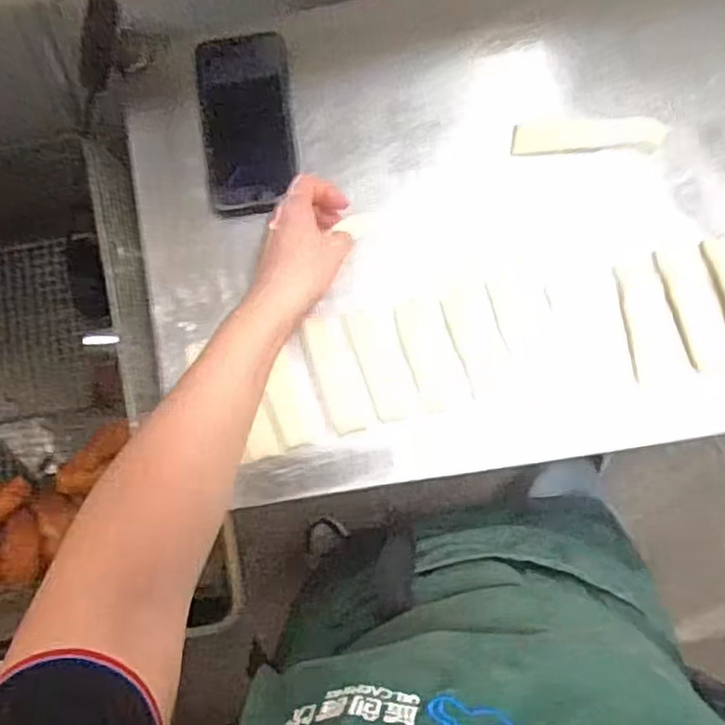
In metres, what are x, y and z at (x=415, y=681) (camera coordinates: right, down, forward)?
(0.020, 0.124, 0.248)

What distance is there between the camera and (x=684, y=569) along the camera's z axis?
1.290 meters

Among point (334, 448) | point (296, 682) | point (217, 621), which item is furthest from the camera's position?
point (217, 621)

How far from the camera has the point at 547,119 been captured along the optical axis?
21.84 inches

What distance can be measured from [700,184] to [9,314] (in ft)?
3.064

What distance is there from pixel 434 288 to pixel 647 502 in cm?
99.9

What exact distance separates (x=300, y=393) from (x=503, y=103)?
0.308 meters

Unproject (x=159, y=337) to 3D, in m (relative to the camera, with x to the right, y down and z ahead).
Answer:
(-0.177, -0.022, 0.560)

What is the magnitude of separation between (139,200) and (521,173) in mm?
337

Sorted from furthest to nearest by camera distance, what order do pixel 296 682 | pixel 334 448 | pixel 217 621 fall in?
pixel 217 621 → pixel 334 448 → pixel 296 682

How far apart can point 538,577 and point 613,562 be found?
0.498ft

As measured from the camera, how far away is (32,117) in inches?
40.53

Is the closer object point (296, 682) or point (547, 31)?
point (296, 682)

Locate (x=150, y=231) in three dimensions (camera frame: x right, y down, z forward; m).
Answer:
(-0.186, -0.115, 0.562)

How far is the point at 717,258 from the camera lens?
0.538 m

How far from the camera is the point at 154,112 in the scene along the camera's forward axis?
57.4 centimetres

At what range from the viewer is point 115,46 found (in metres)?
0.562

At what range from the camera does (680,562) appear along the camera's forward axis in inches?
50.82

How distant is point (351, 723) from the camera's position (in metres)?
0.226

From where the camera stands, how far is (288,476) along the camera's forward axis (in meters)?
0.548

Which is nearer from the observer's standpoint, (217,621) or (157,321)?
(157,321)

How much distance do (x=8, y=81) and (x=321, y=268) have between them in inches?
32.50
